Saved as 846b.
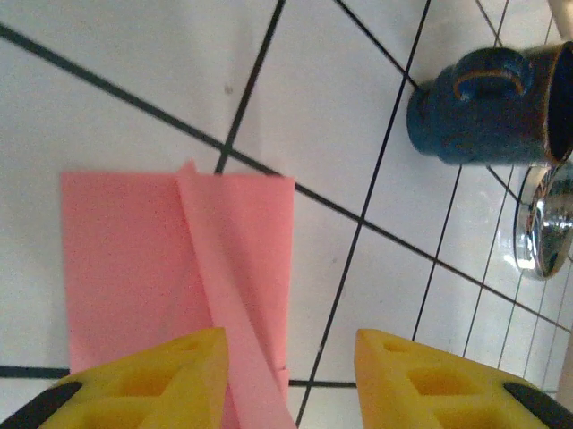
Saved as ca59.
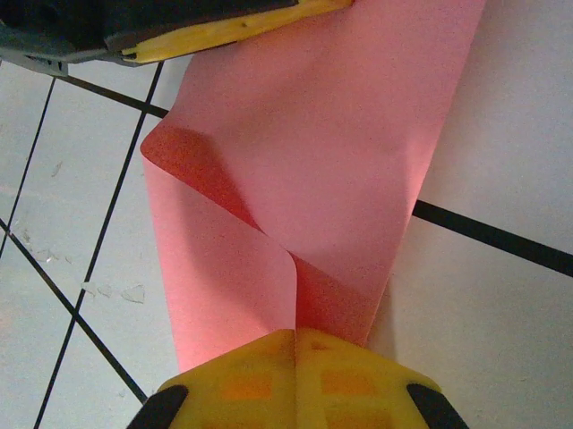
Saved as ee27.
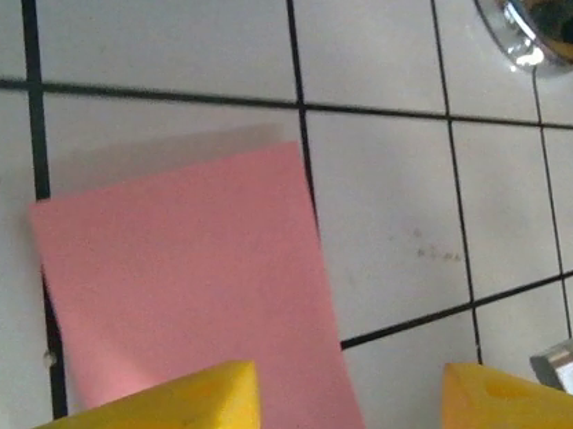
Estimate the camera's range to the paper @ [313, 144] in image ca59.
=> 0.096 m
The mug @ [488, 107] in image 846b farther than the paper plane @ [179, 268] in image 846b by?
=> 0.039 m
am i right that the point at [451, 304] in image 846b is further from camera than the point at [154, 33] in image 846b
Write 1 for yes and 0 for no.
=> 1
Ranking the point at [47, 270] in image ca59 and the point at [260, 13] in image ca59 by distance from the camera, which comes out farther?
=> the point at [47, 270] in image ca59
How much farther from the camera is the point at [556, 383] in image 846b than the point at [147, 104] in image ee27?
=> 0.373 m
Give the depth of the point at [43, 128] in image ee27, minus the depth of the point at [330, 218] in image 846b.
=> -0.032 m
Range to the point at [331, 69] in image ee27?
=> 0.237 m
